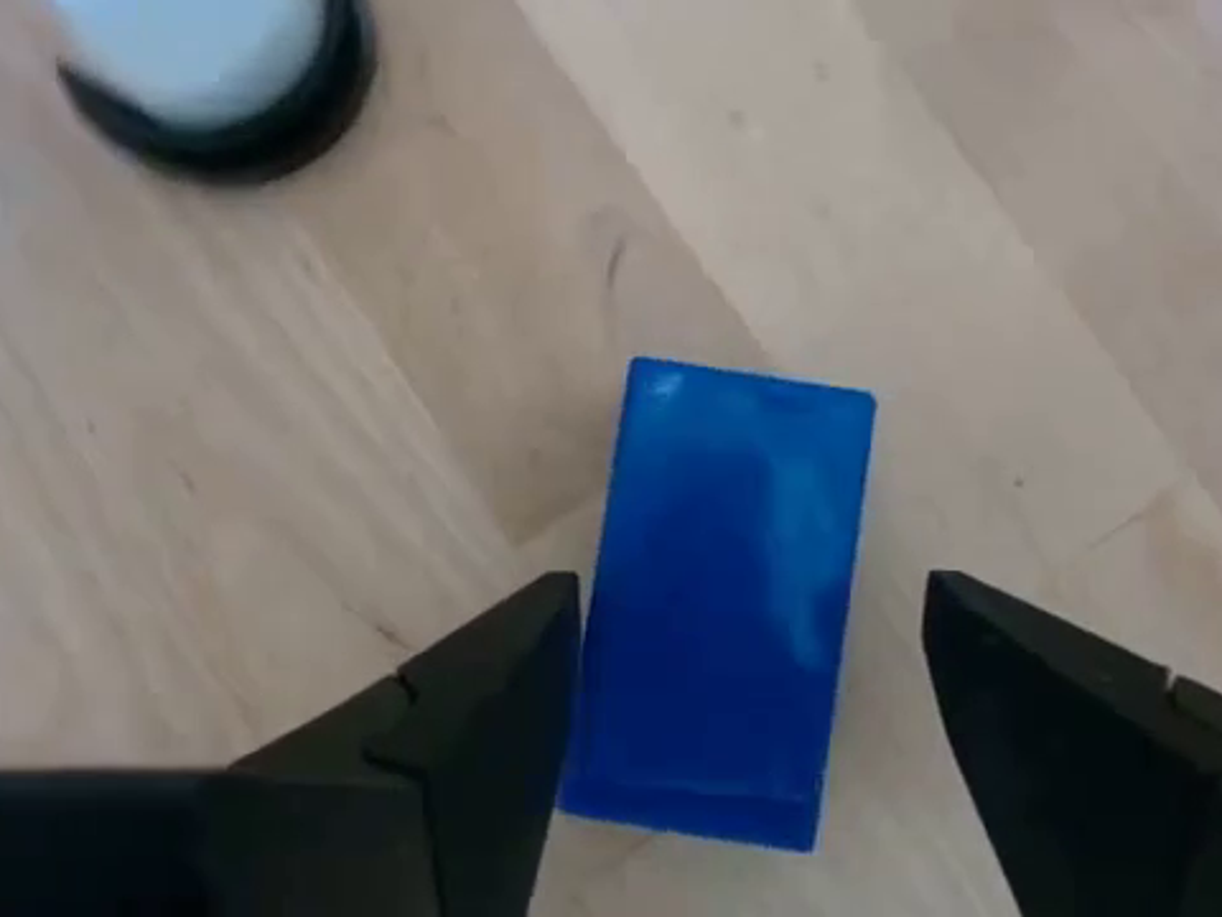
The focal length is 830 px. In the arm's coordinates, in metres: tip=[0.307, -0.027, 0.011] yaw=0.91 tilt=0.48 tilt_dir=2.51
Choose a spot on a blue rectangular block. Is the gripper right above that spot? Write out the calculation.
Blue rectangular block: pixel (719, 599)
Where the gripper would land: (749, 606)
Gap right in the picture ≈ -0.005 m
Gap up in the picture ≈ 0.001 m
Picture right, in the arm's axes = (cos(yaw), sin(yaw)) = (cos(0.91), sin(0.91)) = (0.614, 0.790)
Picture up, in the arm's axes = (-sin(yaw), cos(yaw)) = (-0.790, 0.614)
Move = gap right × picture right + gap up × picture up = -0.005 × (0.614, 0.790) + 0.001 × (-0.790, 0.614) = (-0.004, -0.003) m
Goal = tip + move = (0.307, -0.027) + (-0.004, -0.003) = (0.303, -0.030) m
Distance to move = √((-0.004)² + (-0.003)²) = 0.005 m
Lined up (within 0.02 m)? 0.005 < 0.02, so yes
